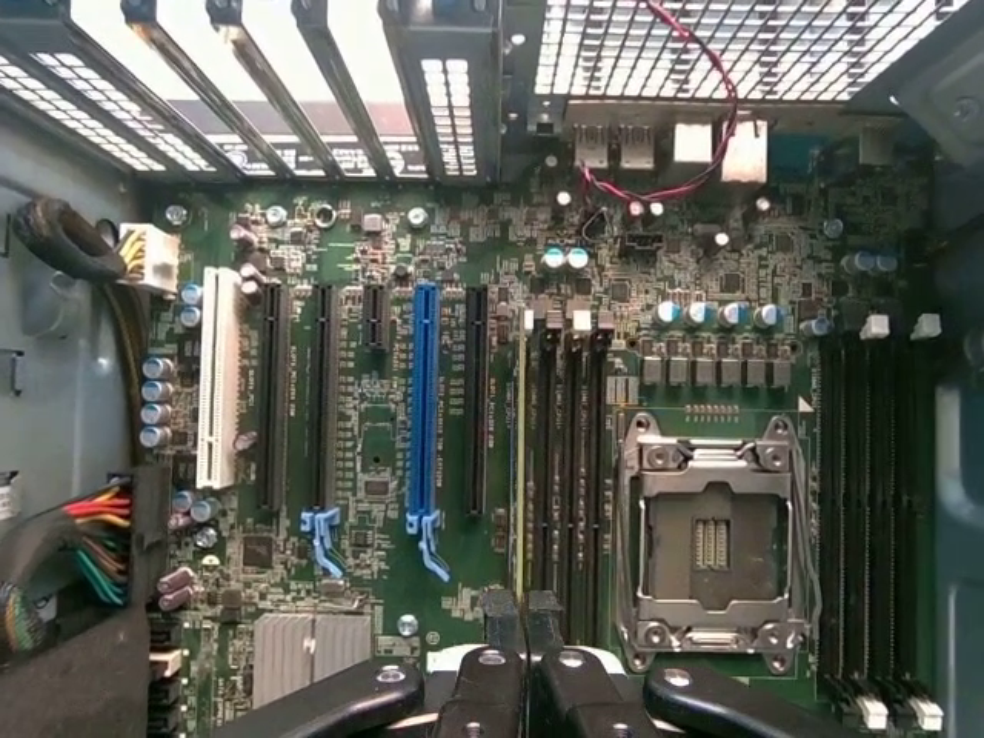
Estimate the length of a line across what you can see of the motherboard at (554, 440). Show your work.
Actual size ≈ 27.4 cm
Edge pixels: (163, 461), (838, 426)
Apparent size = sqrt((838 - 163)^2 + (461 - 426)^2) = 676 px
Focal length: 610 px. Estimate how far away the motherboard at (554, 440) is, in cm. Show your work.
Distance from the camera = focal length * actual size / apparent size = 610 * 27.4 / 676 = 24.7 cm
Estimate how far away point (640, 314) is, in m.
0.247
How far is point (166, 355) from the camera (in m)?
0.246
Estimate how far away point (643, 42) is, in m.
0.179
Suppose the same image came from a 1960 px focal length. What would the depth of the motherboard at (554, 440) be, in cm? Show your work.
Distance from the camera = focal length * actual size / apparent size = 1960 * 27.4 / 676 = 79.4 cm
